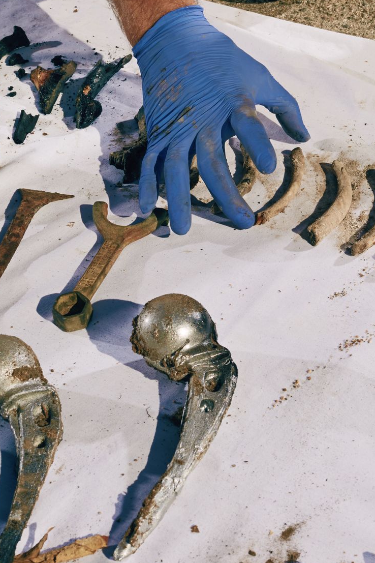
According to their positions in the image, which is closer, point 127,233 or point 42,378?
point 42,378

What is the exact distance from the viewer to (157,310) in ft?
6.69

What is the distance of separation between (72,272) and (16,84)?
1060mm

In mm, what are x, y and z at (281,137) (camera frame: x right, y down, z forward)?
(363, -556, 2772)

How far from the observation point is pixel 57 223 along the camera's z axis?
8.42ft

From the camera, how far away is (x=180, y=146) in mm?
2458

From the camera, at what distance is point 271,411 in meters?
2.03

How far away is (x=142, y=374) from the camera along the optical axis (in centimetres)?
213

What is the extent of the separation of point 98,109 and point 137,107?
166 mm

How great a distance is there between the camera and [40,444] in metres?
1.95

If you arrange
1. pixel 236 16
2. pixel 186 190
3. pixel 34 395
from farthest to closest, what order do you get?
pixel 236 16, pixel 186 190, pixel 34 395

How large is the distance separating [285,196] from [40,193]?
87 centimetres

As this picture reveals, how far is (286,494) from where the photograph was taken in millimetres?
1875

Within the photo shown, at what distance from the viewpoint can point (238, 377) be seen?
2.11 m

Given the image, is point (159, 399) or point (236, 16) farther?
point (236, 16)

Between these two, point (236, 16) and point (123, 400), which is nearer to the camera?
point (123, 400)

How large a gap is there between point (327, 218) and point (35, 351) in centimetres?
103

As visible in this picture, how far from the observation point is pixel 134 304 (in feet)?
7.58

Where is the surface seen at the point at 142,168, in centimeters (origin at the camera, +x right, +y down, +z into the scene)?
(-16, -39, 250)

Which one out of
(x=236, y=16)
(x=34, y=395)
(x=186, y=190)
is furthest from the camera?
(x=236, y=16)

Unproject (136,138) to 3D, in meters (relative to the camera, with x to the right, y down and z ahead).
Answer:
(-0.20, -0.55, 2.80)

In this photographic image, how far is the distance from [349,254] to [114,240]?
2.55 ft

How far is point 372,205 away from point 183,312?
2.94 feet
